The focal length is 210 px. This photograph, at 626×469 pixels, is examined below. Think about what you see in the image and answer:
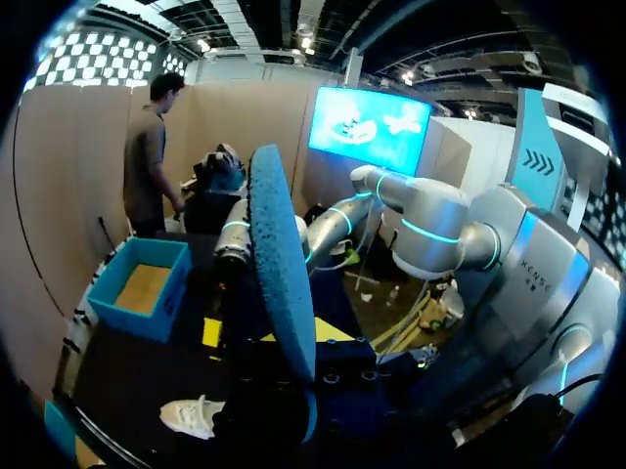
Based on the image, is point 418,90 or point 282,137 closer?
point 282,137

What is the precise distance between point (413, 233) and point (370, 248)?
6.820 ft

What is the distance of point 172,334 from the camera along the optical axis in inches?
19.58

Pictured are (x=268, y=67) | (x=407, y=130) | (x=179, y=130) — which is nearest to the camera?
(x=407, y=130)

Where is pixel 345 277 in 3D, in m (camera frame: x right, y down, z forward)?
(0.363, 0.408, 2.146)

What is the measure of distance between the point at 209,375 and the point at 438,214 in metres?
0.656

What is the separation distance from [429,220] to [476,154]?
289.6 centimetres

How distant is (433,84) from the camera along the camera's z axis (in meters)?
4.213

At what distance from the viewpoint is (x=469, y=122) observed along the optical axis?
1.995 meters

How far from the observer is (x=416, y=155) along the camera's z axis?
1.380m

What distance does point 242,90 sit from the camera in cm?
175.4

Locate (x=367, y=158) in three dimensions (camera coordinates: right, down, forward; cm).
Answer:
(47.5, -68.8, 162.6)

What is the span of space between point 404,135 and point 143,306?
1888 mm

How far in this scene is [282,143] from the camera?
2081 millimetres

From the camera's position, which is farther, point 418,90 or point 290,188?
point 418,90

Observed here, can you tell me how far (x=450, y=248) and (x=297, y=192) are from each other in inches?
84.27

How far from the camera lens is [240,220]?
1.472 ft

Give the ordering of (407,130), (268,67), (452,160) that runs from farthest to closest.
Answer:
(268,67), (452,160), (407,130)

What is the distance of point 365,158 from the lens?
1634mm

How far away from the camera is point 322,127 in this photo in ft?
5.612

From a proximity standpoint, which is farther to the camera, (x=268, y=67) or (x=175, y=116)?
(x=268, y=67)

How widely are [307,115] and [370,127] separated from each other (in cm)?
81.2

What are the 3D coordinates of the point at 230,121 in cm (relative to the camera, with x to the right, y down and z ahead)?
(-91.0, -132.4, 192.3)
